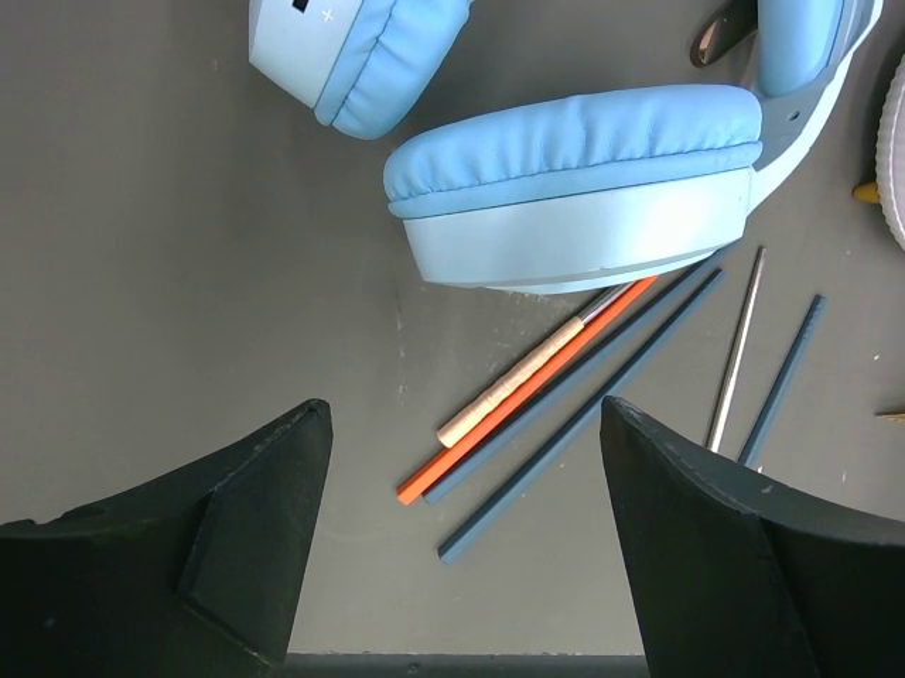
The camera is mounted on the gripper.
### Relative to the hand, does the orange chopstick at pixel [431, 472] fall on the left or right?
left

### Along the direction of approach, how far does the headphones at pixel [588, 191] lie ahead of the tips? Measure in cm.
3.7 centimetres

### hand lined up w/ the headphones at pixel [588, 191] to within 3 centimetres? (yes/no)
no

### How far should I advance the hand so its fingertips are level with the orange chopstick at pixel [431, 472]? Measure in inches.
1.2 inches

